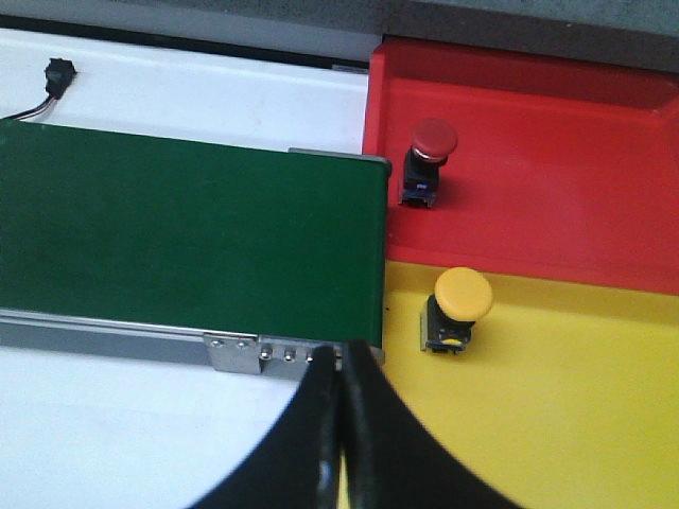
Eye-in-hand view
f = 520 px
Does the yellow button at (463, 292) stretch wider than 2 centimetres?
Answer:
Yes.
For my lab report, what is the width of the red button at (435, 138) in centimeters?
Answer:
3.4 centimetres.
Which one is more in the foreground, the red tray at (559, 188) or the yellow tray at (557, 405)?
Answer:
The yellow tray.
